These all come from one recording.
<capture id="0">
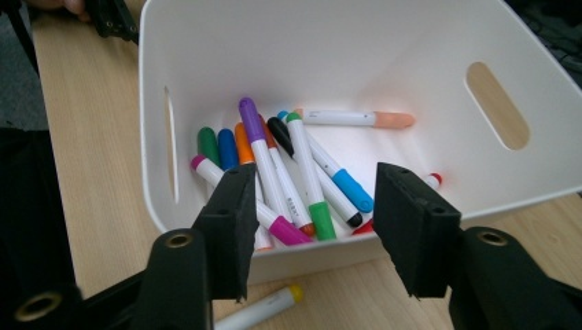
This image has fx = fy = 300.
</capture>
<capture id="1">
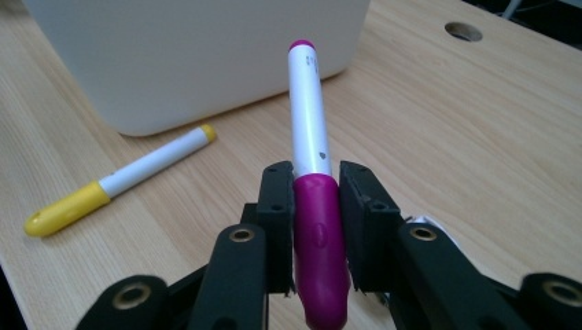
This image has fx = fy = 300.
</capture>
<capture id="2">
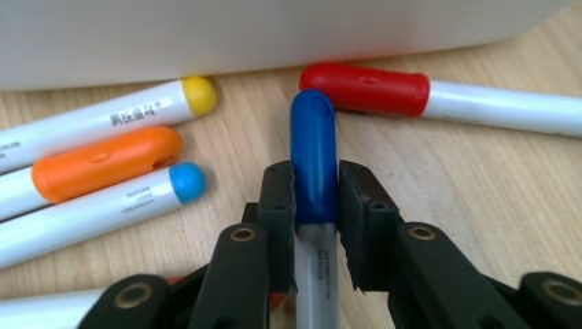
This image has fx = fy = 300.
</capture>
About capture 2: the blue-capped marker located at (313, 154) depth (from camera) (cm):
8.7
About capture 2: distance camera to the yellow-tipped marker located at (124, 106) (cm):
10.4
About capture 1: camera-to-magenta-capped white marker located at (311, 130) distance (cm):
10.8
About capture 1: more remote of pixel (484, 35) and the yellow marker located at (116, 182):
pixel (484, 35)
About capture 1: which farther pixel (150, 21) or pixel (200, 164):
pixel (200, 164)
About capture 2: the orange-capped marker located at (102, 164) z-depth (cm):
10.1
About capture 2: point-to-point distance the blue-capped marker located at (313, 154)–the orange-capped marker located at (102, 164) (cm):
7.2
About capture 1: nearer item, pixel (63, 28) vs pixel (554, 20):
pixel (63, 28)
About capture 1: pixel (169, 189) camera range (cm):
21.9
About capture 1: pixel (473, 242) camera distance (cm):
21.2
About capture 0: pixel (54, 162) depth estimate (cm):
33.8
